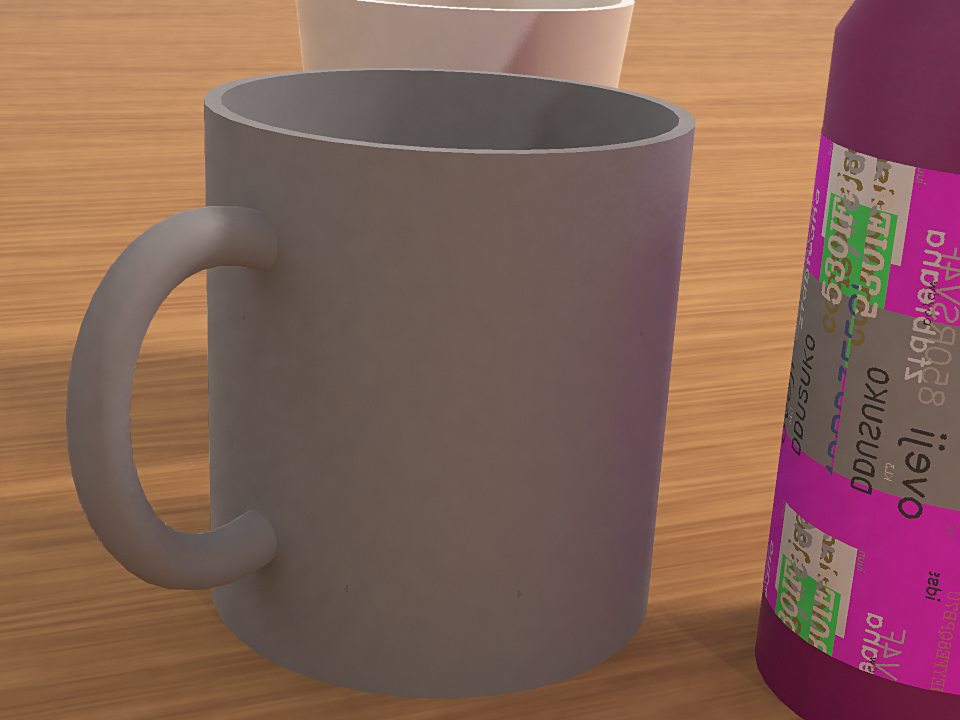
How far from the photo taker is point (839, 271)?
23.5cm

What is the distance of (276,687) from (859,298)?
0.402ft

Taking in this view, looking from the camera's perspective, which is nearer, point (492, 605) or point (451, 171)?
point (451, 171)

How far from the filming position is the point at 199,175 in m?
0.65

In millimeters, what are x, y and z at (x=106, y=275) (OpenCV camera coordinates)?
(-58, -13, 224)

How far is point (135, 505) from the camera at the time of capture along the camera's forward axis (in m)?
0.23

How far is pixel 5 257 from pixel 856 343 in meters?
0.36

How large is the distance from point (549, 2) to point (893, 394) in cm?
20.0

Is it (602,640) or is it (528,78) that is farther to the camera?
(528,78)

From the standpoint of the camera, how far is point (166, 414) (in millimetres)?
378

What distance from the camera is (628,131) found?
0.29 meters

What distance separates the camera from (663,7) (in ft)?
4.94

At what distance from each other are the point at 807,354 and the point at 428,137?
10.5 centimetres

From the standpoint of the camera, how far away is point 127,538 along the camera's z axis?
0.23 m

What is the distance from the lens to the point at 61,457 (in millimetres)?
348

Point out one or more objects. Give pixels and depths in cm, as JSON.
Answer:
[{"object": "mug", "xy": [410, 373], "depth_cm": 23.7}]

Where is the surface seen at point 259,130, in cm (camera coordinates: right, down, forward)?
(-3.6, -3.8, 23.5)
